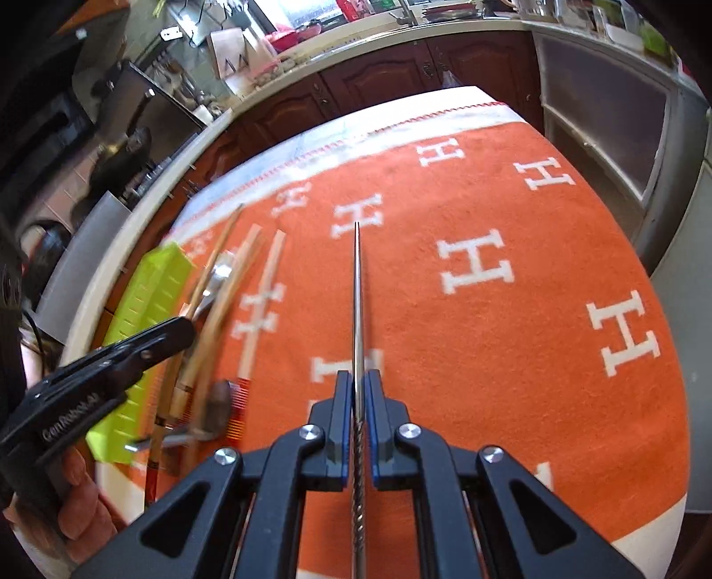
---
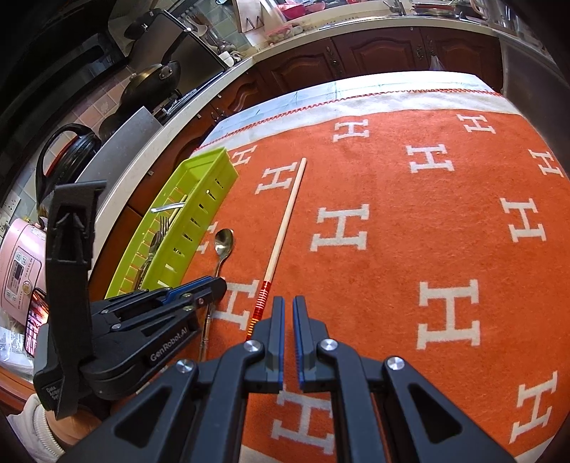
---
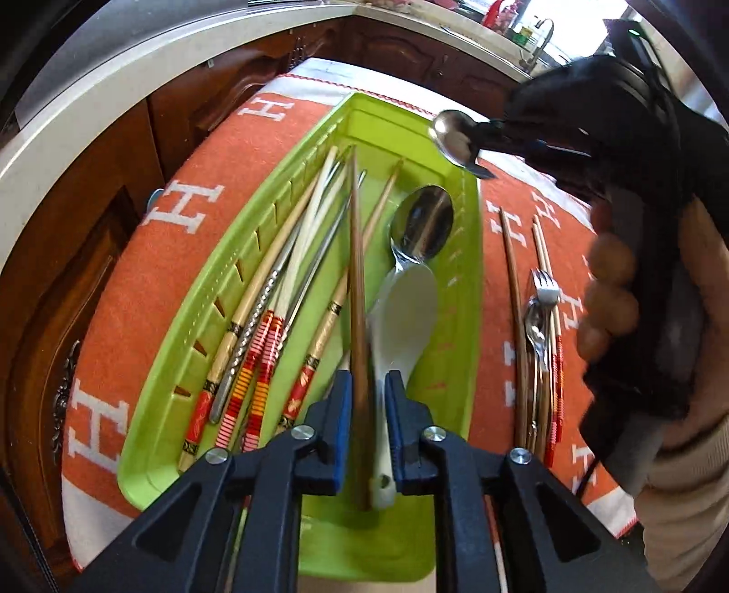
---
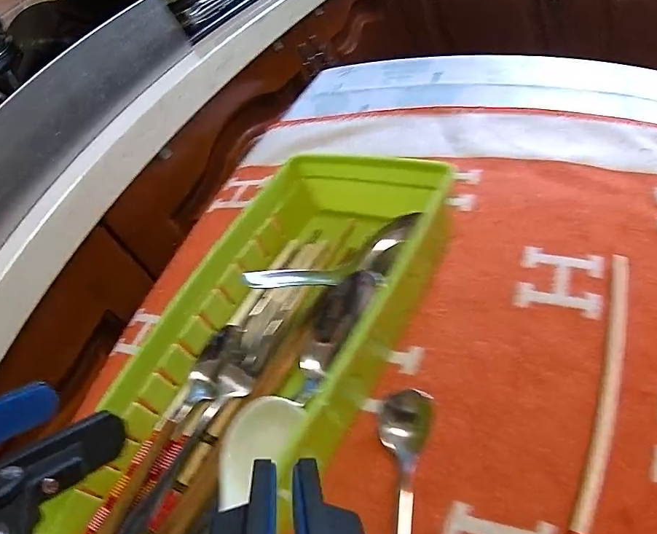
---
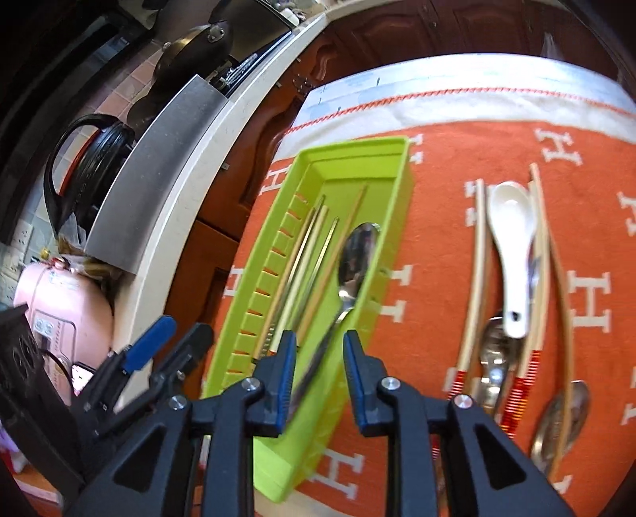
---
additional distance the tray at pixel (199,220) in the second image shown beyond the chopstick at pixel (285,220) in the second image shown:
44 mm
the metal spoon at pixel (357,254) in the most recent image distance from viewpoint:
174 mm
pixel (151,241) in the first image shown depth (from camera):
487 mm
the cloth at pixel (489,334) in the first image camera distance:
138 mm
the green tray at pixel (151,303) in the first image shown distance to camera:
260 mm
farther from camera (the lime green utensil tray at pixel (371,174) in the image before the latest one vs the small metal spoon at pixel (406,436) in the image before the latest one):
the lime green utensil tray
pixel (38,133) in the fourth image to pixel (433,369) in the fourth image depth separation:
107 mm
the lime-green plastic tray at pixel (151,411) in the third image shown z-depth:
72 mm
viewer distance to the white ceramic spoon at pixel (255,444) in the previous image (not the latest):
190 mm
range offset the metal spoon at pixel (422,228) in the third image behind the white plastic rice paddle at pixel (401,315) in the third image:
29 mm
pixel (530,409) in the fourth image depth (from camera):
182 mm
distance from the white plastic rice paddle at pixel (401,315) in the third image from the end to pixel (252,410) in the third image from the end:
84 mm
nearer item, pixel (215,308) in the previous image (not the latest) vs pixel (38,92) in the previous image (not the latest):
pixel (215,308) in the previous image (not the latest)
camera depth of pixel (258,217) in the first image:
309 mm
